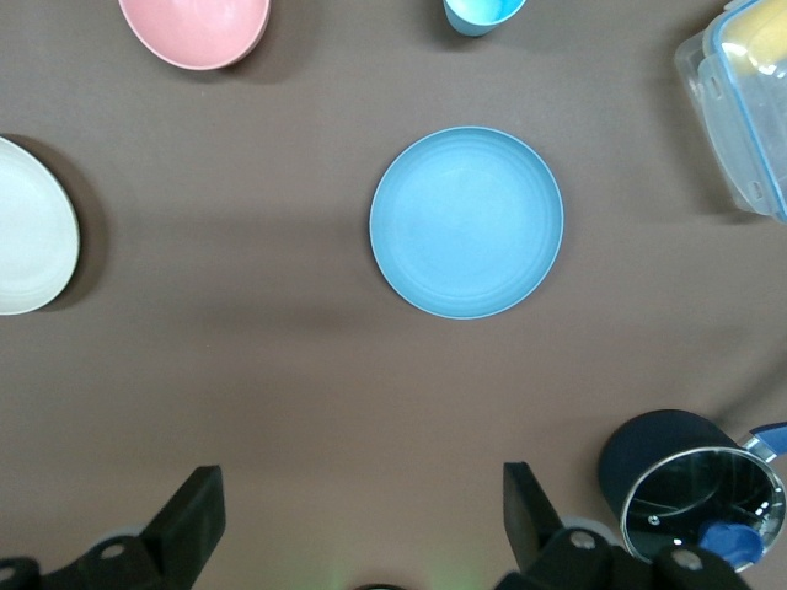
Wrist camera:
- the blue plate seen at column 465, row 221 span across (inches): 8.0
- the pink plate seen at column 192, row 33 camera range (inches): 18.1
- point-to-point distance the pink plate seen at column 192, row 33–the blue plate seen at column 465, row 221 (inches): 13.0
